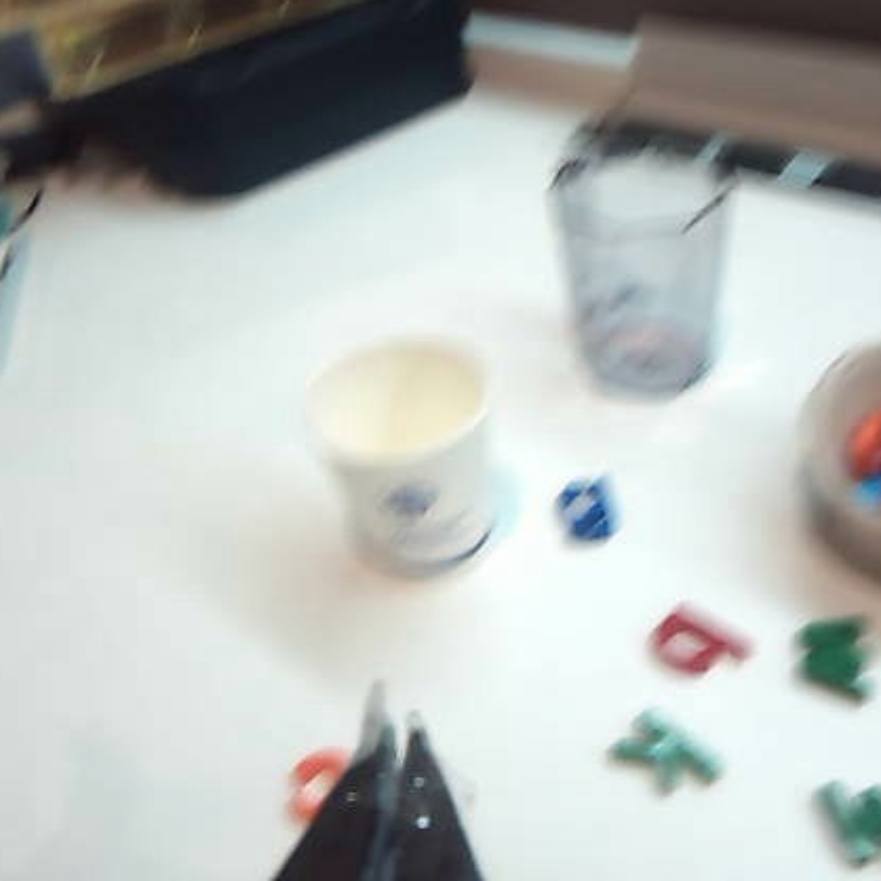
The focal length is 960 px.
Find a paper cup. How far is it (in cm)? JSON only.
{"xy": [397, 412], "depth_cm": 40.3}
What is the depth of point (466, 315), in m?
0.543
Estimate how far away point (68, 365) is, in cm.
55.5
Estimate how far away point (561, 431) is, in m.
0.456
